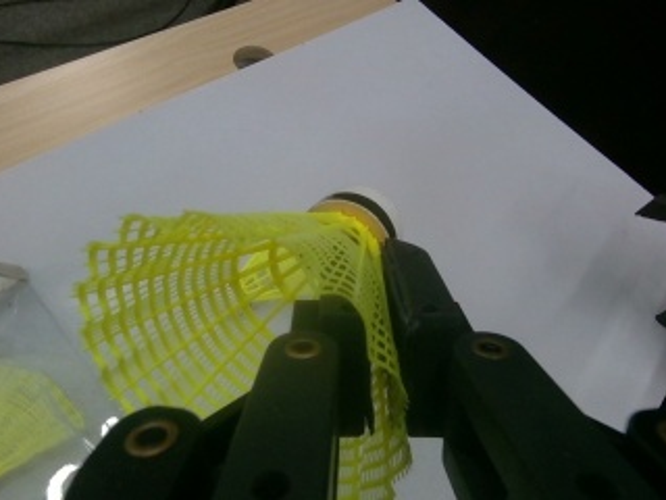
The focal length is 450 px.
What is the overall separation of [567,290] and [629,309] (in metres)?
0.068

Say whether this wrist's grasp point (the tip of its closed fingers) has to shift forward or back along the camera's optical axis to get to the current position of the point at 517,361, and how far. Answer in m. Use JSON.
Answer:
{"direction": "back", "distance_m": 0.045}

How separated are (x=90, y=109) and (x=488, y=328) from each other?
41.0 cm

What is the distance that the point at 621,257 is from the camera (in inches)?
18.38

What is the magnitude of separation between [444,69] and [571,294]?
0.294 m

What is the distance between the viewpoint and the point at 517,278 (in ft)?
1.389

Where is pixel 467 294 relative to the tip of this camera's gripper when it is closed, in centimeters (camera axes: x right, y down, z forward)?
(11.0, 3.2, 28.7)

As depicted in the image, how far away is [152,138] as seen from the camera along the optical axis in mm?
391

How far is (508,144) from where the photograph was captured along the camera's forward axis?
50.5 centimetres

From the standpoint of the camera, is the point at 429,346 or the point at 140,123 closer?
the point at 429,346

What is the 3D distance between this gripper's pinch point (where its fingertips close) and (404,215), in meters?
0.318

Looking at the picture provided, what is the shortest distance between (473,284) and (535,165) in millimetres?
183

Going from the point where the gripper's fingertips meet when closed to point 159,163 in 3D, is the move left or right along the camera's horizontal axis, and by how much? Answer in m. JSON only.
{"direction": "left", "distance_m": 0.156}

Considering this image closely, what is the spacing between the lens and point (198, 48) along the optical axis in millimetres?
484

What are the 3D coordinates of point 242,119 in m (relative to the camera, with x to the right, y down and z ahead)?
(-0.086, -0.123, 0.427)

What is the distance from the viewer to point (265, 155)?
414mm

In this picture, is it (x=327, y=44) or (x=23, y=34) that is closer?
(x=327, y=44)

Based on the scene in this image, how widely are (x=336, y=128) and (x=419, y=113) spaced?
0.103 metres

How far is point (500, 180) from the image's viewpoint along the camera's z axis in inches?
18.78

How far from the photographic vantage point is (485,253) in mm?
429

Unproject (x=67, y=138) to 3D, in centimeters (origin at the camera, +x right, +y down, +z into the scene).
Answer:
(-23.4, -9.8, 39.3)

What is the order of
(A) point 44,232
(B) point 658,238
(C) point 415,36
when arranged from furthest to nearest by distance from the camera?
(C) point 415,36 → (B) point 658,238 → (A) point 44,232

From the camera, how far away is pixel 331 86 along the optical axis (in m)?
0.478

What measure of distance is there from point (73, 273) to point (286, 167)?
194 millimetres

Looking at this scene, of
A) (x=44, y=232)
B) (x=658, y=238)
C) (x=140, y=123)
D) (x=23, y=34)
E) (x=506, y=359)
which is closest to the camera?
(x=506, y=359)

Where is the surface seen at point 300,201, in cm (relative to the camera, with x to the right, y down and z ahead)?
(-2.9, -4.3, 40.2)

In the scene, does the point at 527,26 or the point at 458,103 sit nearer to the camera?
the point at 458,103
